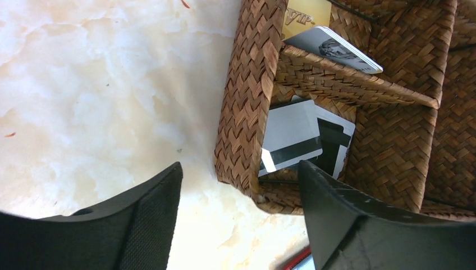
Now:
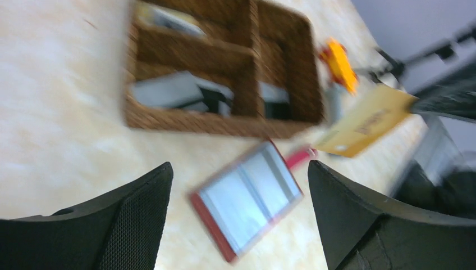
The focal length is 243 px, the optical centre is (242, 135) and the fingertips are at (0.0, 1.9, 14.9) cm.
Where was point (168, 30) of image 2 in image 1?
[324, 59]
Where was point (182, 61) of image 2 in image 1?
[310, 86]
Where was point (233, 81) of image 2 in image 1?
[363, 115]
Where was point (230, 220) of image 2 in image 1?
out of view
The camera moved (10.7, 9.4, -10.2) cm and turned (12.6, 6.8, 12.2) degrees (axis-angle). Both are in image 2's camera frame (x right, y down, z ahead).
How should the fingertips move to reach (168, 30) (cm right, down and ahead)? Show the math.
In image 1: (324, 59)
Lens distortion: small
Without the rotation = (324, 59) rotated by (-12.6, -6.8, -12.2) degrees = (279, 104)
Disparity in x = 279 - 168 = 111 px
Pixels from centre = 279 - 242 = 37 px
Depth = (focal length × move right - pixels from centre × move ahead) / disparity = (243 × 10.7 - 37 × (-10.2)) / 111 = (2600.1 - (-377.4)) / 111 = 2977.5 / 111 = 26.8 cm
Right of the camera = (x - centre x) × depth / focal length = (168 - 242) × 26.8 / 243 = -8.2 cm
Down from the camera = (y - centre y) × depth / focal length = (30 - 135) × 26.8 / 243 = -11.6 cm
From the fingertips = (right, down, depth) - fingertips = (-8.2, -11.6, 26.8) - (0.0, 1.9, 14.9) = (-8.2, -13.5, 11.9) cm
Between the fingers? no
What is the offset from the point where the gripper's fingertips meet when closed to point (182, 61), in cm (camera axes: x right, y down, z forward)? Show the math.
In image 1: (310, 86)
Lens distortion: small
Without the rotation = (310, 86) rotated by (-12.6, -6.8, -12.2) degrees = (273, 131)
Disparity in x = 273 - 182 = 91 px
Pixels from centre = 273 - 242 = 31 px
Depth = (focal length × move right - pixels from centre × move ahead) / disparity = (243 × 10.7 - 31 × (-10.2)) / 91 = (2600.1 - (-316.2)) / 91 = 2916.3 / 91 = 32.0 cm
Right of the camera = (x - centre x) × depth / focal length = (182 - 242) × 32.0 / 243 = -7.9 cm
Down from the camera = (y - centre y) × depth / focal length = (61 - 135) × 32.0 / 243 = -9.7 cm
From the fingertips = (right, down, depth) - fingertips = (-7.9, -9.7, 32.0) - (0.0, 1.9, 14.9) = (-7.9, -11.6, 17.1) cm
Between the fingers? no
